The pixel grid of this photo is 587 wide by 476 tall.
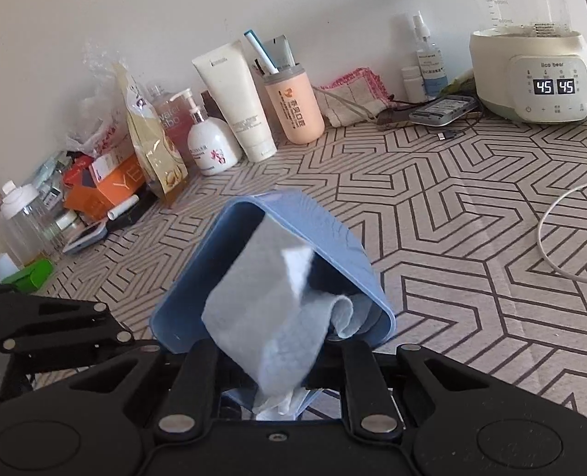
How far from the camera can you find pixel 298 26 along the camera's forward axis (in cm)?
48.1

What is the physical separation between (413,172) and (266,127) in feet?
0.824

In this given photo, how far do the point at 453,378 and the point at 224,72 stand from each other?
1.545ft

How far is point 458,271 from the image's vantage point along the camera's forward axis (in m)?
0.202

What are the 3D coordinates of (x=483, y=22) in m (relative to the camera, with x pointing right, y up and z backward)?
(0.302, 0.340, -0.400)

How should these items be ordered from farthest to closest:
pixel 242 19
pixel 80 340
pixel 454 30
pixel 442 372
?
1. pixel 242 19
2. pixel 454 30
3. pixel 80 340
4. pixel 442 372

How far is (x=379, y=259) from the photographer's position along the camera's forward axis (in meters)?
0.240

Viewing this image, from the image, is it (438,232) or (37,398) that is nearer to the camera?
(37,398)

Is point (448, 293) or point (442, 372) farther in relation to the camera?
point (448, 293)

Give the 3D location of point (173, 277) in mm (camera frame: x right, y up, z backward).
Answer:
(-118, -39, -321)

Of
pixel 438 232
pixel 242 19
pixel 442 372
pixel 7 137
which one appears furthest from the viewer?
pixel 7 137

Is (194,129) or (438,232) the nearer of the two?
(438,232)

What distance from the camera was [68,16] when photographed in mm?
503

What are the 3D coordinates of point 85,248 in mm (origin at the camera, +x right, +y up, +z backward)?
(-348, -15, -500)

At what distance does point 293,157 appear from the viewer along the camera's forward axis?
468 mm

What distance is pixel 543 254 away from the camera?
17.8 centimetres

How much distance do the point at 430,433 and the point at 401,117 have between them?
457 millimetres

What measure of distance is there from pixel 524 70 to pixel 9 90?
1.093m

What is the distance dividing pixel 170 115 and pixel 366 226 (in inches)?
15.80

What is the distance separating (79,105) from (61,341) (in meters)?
0.559

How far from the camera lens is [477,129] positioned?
35.1cm

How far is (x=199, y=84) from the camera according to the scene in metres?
0.564

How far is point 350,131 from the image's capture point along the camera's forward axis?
1.572 feet
